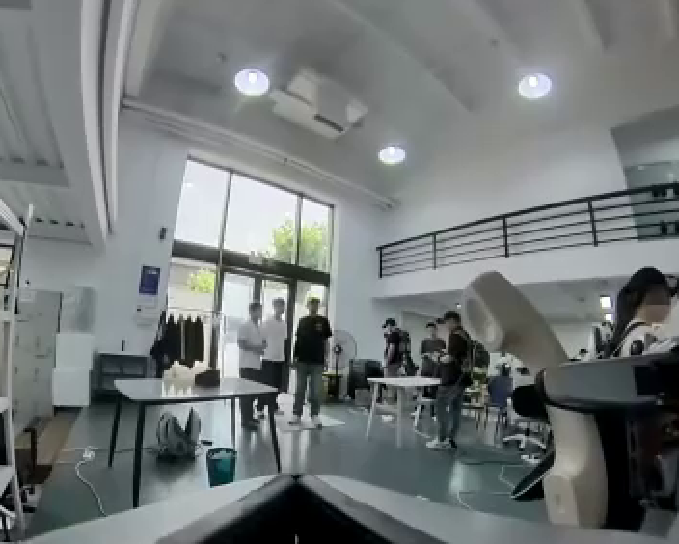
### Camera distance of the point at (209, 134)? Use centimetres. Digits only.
475.0

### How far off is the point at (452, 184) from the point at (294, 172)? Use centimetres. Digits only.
332.3

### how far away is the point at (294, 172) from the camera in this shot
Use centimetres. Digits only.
622.2

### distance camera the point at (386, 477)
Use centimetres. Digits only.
208.0

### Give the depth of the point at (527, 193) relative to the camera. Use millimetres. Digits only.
4882

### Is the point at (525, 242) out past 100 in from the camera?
yes

